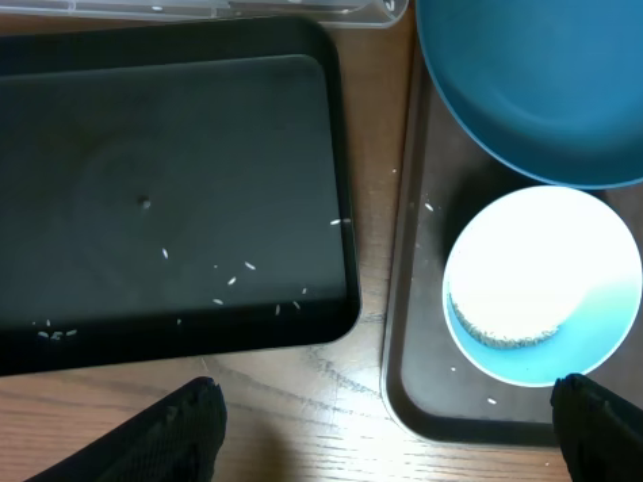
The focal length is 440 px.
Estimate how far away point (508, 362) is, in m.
0.279
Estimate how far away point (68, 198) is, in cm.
28.2
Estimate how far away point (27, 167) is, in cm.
27.8
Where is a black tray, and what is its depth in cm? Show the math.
Pixel: (148, 137)
Edge pixels: (128, 28), (156, 358)
Span in the image = √((156 - 128)² + (358 - 28)²) = 331 px
Real span ≈ 20.3 cm
Depth = focal length × real span / span in the image = 440 × 20.3 / 331 = 27.0 cm
